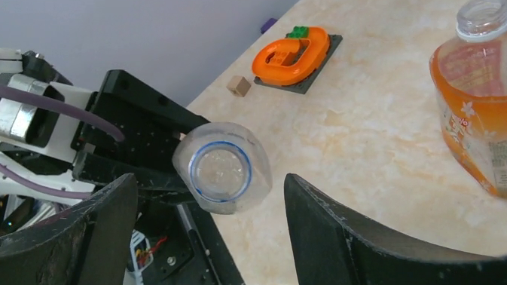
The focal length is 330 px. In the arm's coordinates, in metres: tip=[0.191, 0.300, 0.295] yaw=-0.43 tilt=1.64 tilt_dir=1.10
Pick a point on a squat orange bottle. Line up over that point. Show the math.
Squat orange bottle: pixel (492, 102)
Where the gripper would land: below the image
Error right in the image ≈ 0.149 m
Error up in the image ≈ 0.086 m
Image right, in the arm's axes = (cos(yaw), sin(yaw)) = (cos(-0.43), sin(-0.43)) = (0.909, -0.417)
Image up, in the arm's axes = (-sin(yaw), cos(yaw)) = (0.417, 0.909)
Move = error right * image right + error up * image up = 0.149 * (0.909, -0.417) + 0.086 * (0.417, 0.909) = (0.171, 0.016) m
Goal = tip + move = (0.191, 0.300) + (0.171, 0.016) = (0.362, 0.316) m
Length of the move = sqrt(0.171^2 + 0.016^2) = 0.172 m
Lined up already (within 0.02 m)? 0.172 >= 0.02, so no
